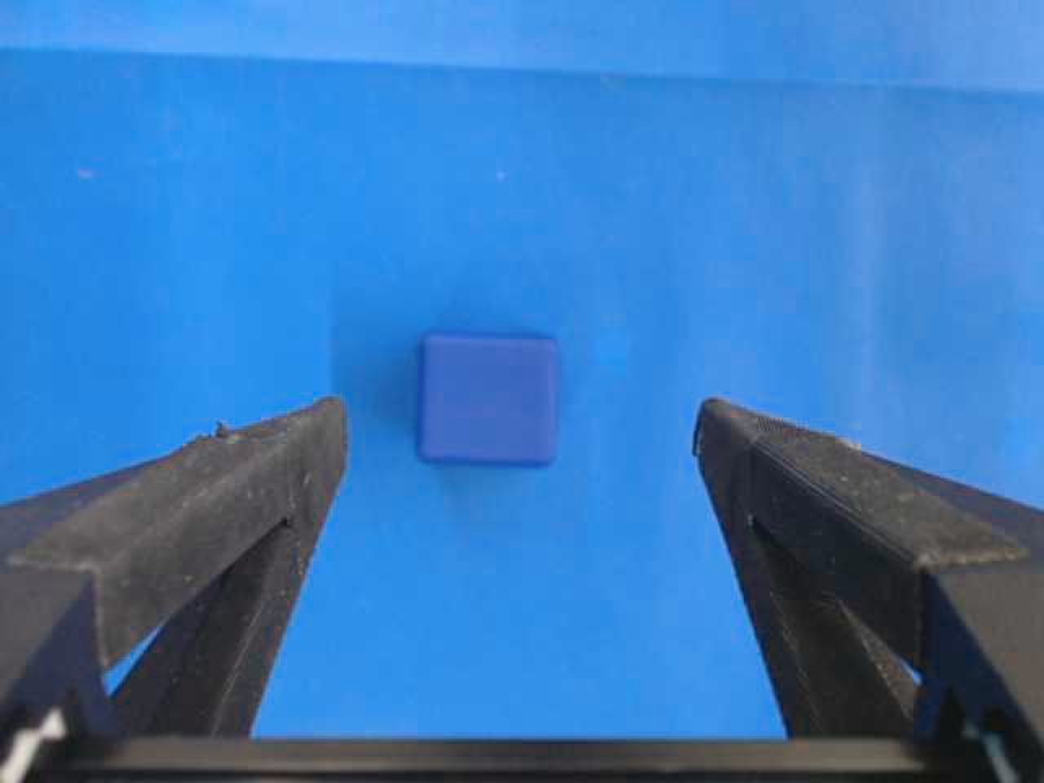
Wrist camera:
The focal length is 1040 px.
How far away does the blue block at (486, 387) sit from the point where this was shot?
roughly 29.9 centimeters
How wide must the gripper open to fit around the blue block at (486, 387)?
roughly 3.9 centimeters
